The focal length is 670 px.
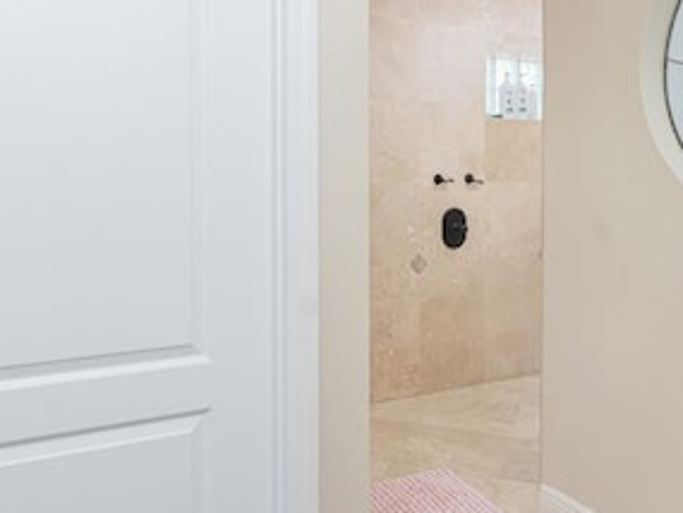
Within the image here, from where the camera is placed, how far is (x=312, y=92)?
4.52ft

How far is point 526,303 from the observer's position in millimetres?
4126

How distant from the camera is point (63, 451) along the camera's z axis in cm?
134

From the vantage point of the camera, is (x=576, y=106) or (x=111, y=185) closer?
(x=111, y=185)

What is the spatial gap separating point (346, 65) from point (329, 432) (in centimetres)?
80

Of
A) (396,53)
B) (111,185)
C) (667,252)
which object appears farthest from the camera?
(396,53)

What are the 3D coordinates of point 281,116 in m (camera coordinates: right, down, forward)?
(-0.12, -0.30, 1.39)

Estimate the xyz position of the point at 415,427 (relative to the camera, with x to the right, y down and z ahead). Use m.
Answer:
(0.37, 0.81, 3.36)

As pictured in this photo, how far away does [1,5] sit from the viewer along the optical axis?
3.92 feet

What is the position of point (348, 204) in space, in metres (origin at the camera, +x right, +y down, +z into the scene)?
(0.02, -0.12, 1.47)

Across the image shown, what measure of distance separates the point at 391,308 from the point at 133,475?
2.39 m

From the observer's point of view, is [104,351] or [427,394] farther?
[427,394]

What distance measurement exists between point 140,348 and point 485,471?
6.28 feet

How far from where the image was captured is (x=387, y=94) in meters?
3.50

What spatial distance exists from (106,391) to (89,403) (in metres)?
0.04

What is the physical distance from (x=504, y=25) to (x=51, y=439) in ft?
11.0

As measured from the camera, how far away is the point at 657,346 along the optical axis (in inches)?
76.9

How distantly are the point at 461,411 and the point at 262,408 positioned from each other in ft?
7.45

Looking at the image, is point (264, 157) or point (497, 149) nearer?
point (264, 157)

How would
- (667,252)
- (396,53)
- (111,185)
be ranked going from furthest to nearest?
(396,53)
(667,252)
(111,185)

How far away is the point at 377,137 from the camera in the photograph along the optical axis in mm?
3524

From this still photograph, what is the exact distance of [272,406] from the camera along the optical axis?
1497 mm

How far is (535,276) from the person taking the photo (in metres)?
4.13
